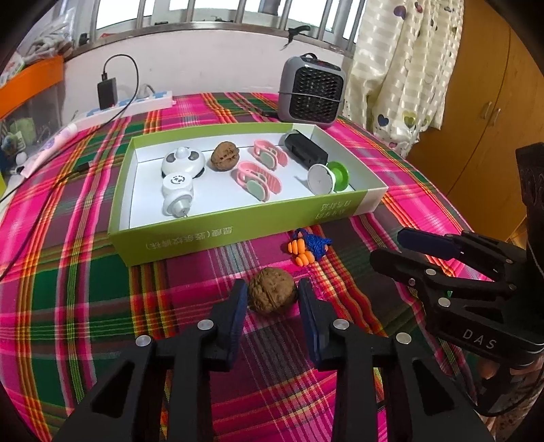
Q: Depth of the point at column 369, row 165 minus depth of the point at column 120, row 324?
A: 19 centimetres
Q: camera to the point at column 445, row 269 distance pls
A: 18 centimetres
Q: From this vantage point, how far off is the point at column 407, row 91?
A: 55 centimetres
Q: Depth of the point at column 99, row 193 from the viewer?
A: 16 centimetres
Q: Where along the depth axis is the point at column 210, row 336, counting from the camera?
A: 7 centimetres
